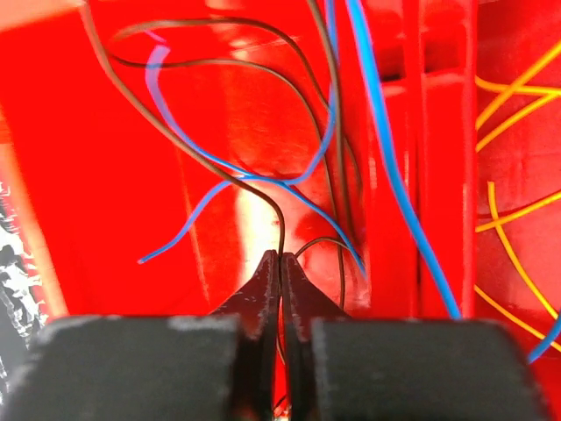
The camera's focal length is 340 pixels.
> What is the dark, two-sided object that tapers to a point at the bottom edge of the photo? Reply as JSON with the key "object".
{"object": "gripper"}
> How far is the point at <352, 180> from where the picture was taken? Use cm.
14.7cm
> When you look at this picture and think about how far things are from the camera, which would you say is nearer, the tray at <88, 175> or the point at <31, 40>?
the point at <31, 40>
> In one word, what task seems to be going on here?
Picking
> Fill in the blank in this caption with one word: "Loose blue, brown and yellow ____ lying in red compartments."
Wires
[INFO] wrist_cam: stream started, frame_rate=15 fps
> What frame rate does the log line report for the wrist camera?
15 fps
